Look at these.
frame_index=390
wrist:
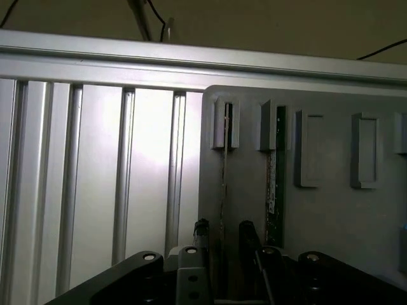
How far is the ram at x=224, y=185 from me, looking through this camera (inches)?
7.2 inches.
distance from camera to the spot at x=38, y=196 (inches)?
7.4 inches.
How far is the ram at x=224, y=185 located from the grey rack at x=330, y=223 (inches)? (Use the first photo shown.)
3.5 inches.
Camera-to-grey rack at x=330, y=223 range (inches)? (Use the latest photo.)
7.6 inches.
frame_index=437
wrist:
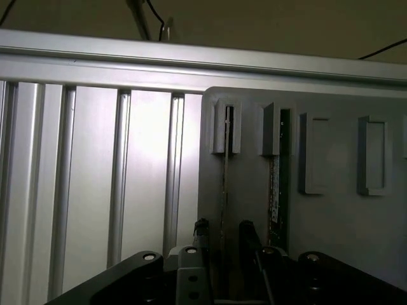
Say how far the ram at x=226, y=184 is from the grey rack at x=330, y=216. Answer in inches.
3.3 inches.
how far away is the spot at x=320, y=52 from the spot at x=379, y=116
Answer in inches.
42.1 inches.
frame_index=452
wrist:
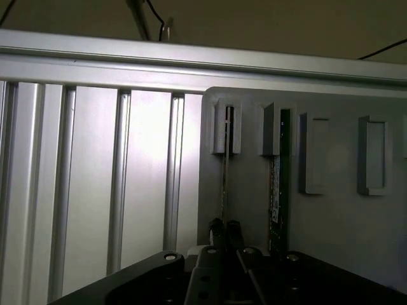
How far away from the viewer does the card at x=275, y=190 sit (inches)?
6.9 inches.
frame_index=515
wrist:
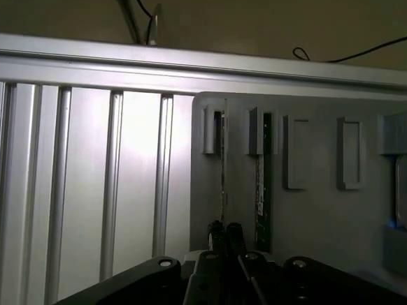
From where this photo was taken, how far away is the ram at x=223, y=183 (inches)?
8.3 inches.
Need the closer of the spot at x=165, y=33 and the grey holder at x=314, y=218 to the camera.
The grey holder at x=314, y=218.
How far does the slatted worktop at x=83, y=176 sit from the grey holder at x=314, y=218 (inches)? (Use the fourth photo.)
7.2 inches.
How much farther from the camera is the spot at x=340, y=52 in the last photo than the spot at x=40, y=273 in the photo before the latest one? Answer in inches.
38.1 inches.
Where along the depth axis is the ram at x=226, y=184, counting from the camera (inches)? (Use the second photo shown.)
6.7 inches.
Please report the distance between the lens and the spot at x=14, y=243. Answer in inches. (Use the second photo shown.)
6.9 inches.
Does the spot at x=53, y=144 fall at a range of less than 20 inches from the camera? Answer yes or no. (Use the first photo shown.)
Yes.
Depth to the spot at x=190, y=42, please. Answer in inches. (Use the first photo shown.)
41.2 inches.
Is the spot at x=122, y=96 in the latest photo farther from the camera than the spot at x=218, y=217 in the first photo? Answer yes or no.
Yes.
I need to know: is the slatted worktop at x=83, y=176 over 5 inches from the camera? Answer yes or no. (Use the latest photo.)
Yes.
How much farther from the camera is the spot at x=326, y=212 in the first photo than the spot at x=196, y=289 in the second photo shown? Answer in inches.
4.5 inches.
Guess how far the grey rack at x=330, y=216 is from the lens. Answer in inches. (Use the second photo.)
7.2 inches.
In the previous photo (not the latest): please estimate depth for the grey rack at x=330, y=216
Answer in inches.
7.2 inches.
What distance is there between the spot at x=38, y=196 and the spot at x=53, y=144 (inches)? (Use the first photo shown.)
1.6 inches.
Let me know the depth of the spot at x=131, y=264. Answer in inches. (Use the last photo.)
8.4 inches.
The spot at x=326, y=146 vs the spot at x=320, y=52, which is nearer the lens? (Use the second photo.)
The spot at x=326, y=146.
